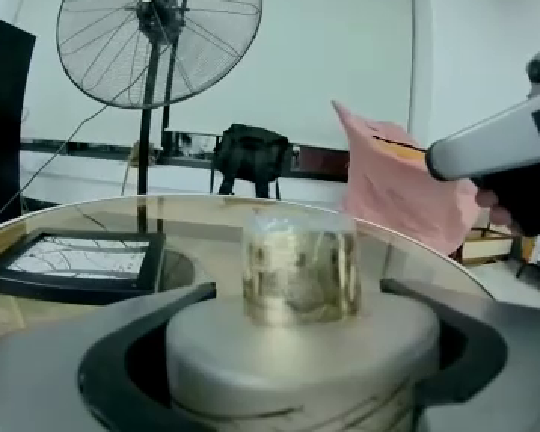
> Which would the camera see as farther away: point [432, 40] or point [495, 203]?
Point [432, 40] sits farther back.
> Which is farther away in this picture, point [367, 212] or the standing fan @ [157, 14]?
Point [367, 212], it's more distant.
> Say which is nearer to the lens: point [113, 47] or point [112, 277].
Point [112, 277], it seems.
> How far into the scene is point [288, 44], counting from the camera?
Roughly 1323 millimeters from the viewpoint.
